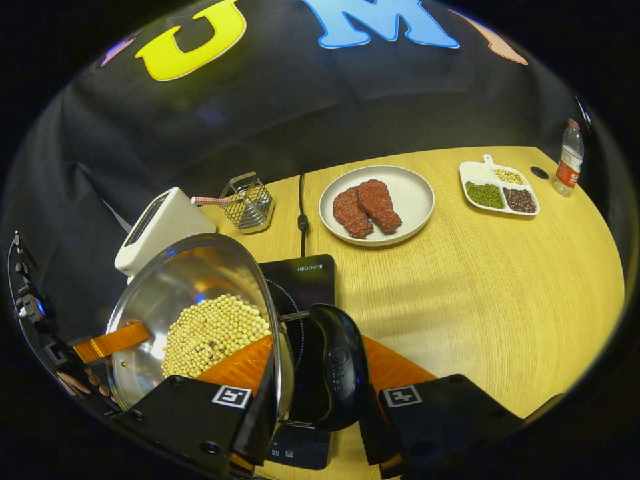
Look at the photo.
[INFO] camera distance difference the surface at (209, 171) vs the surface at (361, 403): 18.6 inches.
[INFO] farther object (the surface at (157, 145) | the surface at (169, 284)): The surface at (157, 145).
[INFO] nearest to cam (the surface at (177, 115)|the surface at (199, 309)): The surface at (199, 309).
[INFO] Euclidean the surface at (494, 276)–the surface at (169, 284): 17.1 inches.
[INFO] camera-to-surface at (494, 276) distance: 8.9 inches.
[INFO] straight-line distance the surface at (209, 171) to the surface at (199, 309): 19.5 inches.
